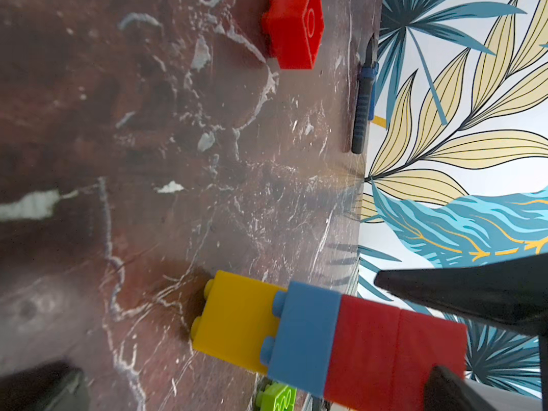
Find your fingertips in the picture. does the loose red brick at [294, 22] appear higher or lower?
higher
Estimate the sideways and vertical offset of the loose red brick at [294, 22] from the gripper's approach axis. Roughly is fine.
right 19mm and up 79mm
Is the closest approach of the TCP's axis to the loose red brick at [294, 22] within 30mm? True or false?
false
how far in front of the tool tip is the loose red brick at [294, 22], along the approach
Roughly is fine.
121mm
